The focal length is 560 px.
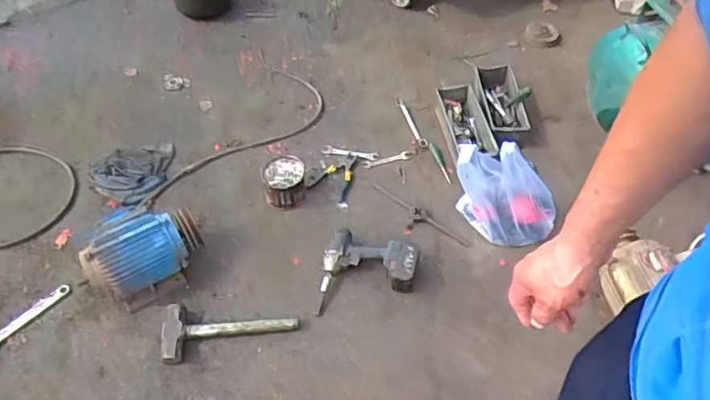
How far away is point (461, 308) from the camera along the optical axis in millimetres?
1462

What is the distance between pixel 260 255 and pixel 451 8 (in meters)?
1.630

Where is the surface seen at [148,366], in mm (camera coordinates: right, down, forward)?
(-517, 418, 1416)

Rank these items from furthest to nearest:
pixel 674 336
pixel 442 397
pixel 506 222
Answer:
pixel 506 222
pixel 442 397
pixel 674 336

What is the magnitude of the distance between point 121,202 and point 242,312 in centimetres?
62.7

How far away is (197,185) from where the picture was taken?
6.049 feet

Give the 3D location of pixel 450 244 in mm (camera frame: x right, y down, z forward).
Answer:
(272, 127, 1613)

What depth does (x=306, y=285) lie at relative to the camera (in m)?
1.570

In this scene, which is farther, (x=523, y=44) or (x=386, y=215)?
(x=523, y=44)

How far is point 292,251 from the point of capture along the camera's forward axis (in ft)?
5.405

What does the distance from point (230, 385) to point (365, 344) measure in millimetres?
346

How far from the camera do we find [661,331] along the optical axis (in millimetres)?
452

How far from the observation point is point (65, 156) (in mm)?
1997

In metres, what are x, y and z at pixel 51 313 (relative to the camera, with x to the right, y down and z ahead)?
(-0.833, 0.311, 1.545)

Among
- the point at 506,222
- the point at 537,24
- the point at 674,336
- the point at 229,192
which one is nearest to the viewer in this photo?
the point at 674,336

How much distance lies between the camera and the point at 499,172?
1.540 metres

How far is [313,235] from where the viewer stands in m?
1.693

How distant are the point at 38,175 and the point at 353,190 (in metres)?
1.072

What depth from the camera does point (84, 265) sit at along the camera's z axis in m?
1.469

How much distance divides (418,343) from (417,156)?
694 mm

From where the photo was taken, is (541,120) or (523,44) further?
(523,44)

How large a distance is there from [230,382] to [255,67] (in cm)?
150.5

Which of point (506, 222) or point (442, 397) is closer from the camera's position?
point (442, 397)
